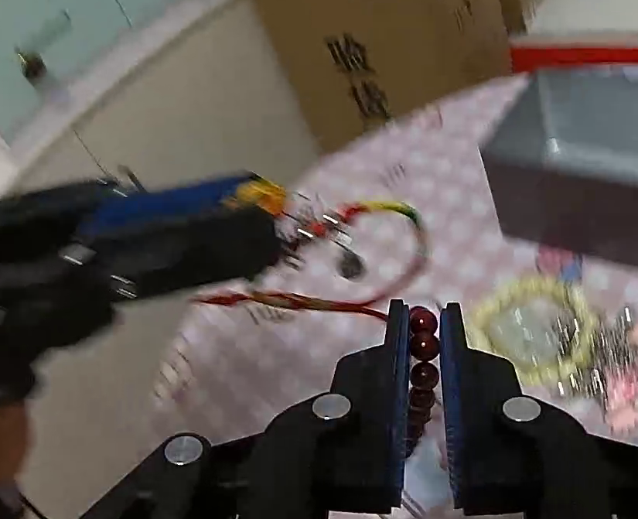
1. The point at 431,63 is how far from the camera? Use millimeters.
Roughly 826 millimetres
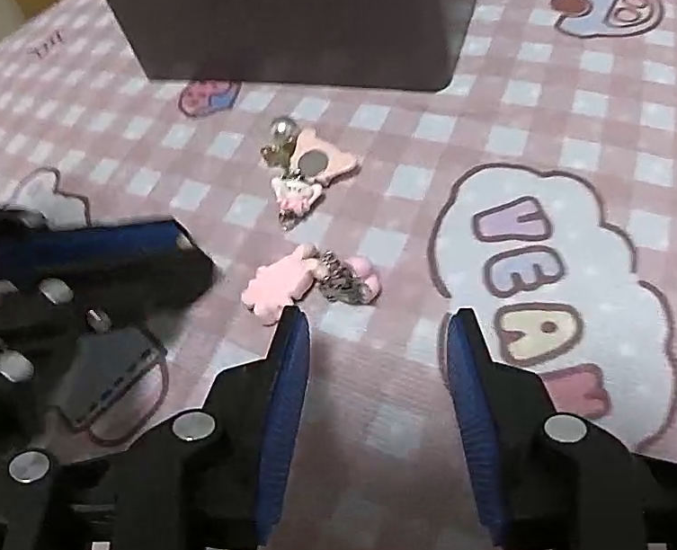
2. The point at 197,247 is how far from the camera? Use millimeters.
Roughly 155 millimetres
